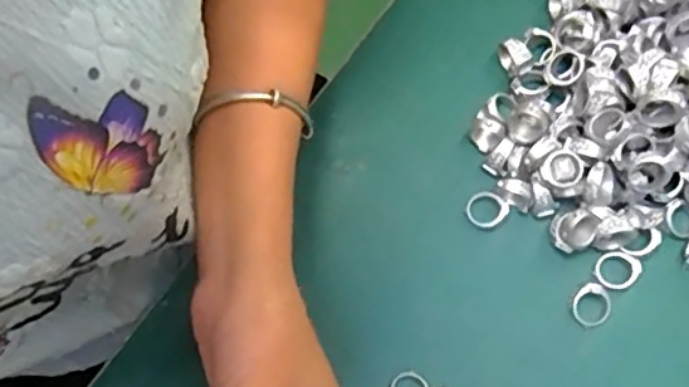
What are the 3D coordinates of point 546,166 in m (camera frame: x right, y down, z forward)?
(0.107, -0.014, 0.374)

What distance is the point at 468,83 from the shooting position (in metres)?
0.421

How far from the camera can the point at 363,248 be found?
0.401 m

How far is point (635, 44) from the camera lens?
0.389 m

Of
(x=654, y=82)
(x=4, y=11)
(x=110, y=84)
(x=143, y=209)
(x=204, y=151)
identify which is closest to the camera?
(x=4, y=11)

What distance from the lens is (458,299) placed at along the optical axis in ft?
1.273

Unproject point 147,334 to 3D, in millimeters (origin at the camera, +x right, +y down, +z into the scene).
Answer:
(-106, 76, 383)

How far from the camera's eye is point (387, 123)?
417 millimetres

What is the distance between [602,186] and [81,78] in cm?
27.2

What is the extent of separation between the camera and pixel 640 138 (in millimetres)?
379

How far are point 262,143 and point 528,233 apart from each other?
0.543 feet

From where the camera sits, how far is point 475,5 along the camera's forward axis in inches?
17.51

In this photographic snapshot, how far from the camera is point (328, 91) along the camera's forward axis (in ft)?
1.405

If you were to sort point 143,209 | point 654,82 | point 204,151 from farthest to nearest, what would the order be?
point 654,82 > point 204,151 > point 143,209

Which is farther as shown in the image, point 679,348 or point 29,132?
point 679,348

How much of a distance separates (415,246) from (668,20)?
0.191 m

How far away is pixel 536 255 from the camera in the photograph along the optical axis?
0.395 metres

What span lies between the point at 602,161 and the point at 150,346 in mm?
262

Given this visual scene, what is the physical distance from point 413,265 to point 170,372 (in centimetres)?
14.4

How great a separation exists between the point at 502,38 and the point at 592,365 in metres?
0.194

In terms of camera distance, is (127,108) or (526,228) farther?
(526,228)

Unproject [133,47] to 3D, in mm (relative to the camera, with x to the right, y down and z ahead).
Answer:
(-69, -48, 233)

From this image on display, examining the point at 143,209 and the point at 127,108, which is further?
the point at 143,209
